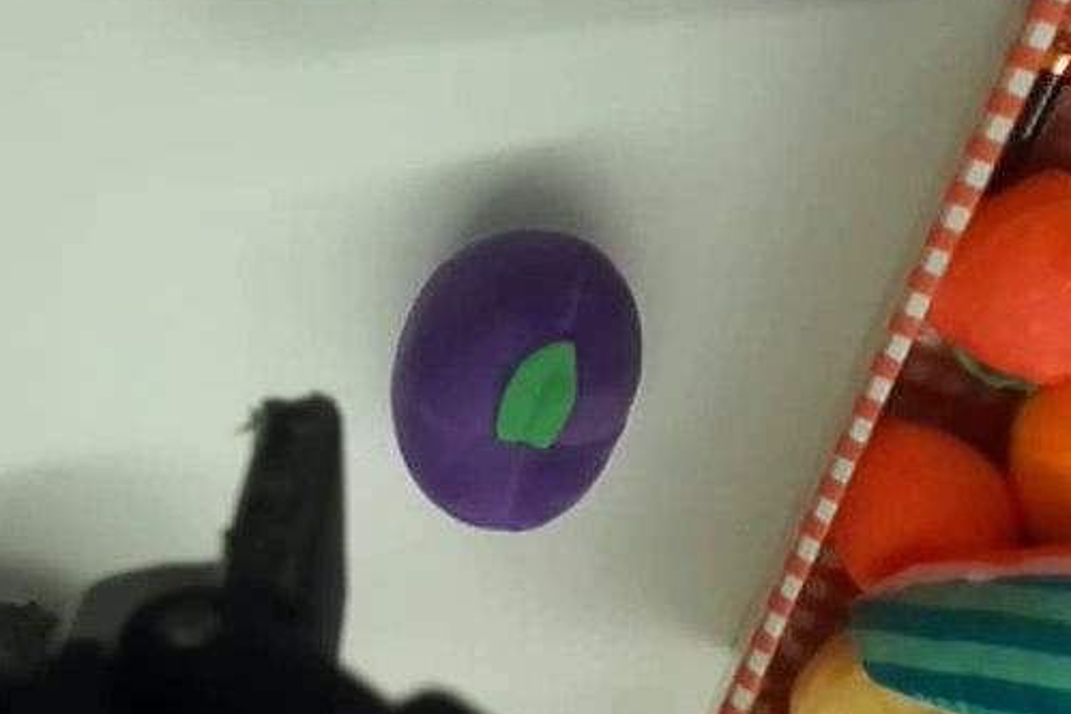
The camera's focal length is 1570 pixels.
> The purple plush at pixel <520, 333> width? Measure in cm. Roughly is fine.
6
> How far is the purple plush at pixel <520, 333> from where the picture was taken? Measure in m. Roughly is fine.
0.40
